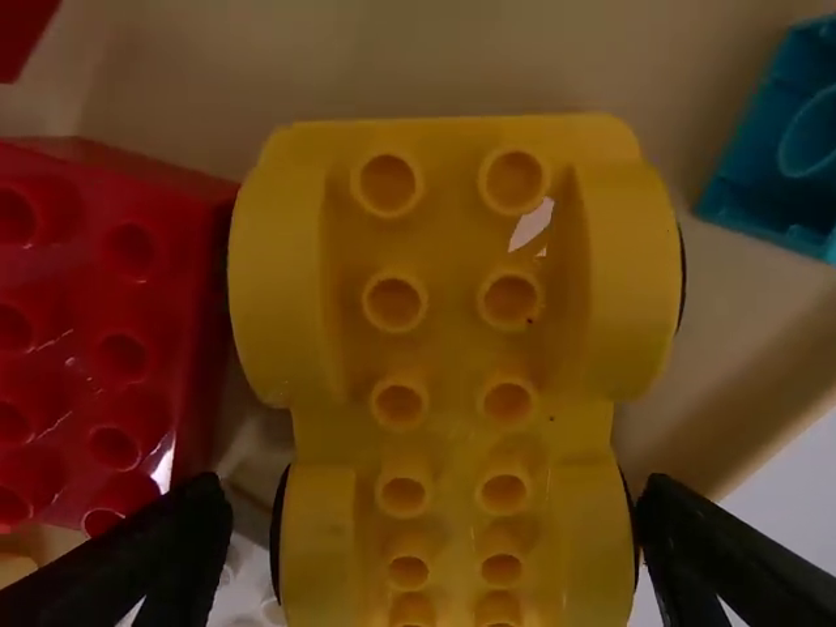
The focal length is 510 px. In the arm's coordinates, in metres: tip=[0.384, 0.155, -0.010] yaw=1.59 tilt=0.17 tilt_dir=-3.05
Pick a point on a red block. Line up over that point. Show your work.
Red block: pixel (111, 333)
Going straight down, the gripper lands at: (431, 503)
Gap right in the picture ≈ -0.046 m
Gap up in the picture ≈ 0.038 m
Picture right, in the arm's axes = (cos(yaw), sin(yaw)) = (cos(1.59), sin(1.59)) = (-0.019, 1.000)
Picture up, in the arm's axes = (-sin(yaw), cos(yaw)) = (-1.000, -0.019)
Move = gap right × picture right + gap up × picture up = -0.046 × (-0.019, 1.000) + 0.038 × (-1.000, -0.019) = (-0.037, -0.047) m
Target = tip + move = (0.384, 0.155) + (-0.037, -0.047) = (0.347, 0.108) m
Distance to move = √((-0.037)² + (-0.047)²) = 0.060 m
Lined up before moving (within 0.02 m)? 0.060 ≥ 0.02, so no
